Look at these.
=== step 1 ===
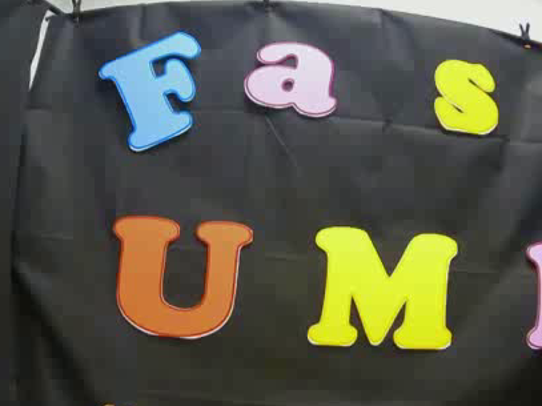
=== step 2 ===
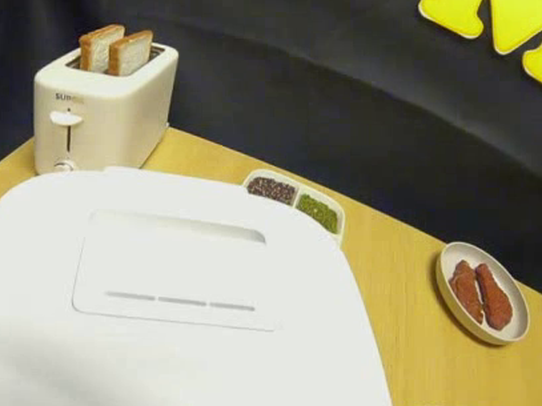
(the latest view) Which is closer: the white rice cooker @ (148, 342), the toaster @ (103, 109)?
white rice cooker
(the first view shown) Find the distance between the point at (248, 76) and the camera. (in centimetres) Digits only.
99.7
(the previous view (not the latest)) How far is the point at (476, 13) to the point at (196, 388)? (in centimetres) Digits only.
147.9
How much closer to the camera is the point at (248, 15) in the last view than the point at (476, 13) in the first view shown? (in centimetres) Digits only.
54.6
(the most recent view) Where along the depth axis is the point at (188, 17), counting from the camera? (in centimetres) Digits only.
60.7
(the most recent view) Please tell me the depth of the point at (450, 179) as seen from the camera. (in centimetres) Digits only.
71.2
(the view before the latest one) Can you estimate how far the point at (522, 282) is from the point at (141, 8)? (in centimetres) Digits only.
123.5
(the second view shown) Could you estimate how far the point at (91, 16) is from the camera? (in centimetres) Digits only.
60.5
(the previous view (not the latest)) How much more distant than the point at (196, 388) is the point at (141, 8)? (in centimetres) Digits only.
21.3
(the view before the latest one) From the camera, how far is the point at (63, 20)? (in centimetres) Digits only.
102.0
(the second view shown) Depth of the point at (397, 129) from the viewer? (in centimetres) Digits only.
68.1
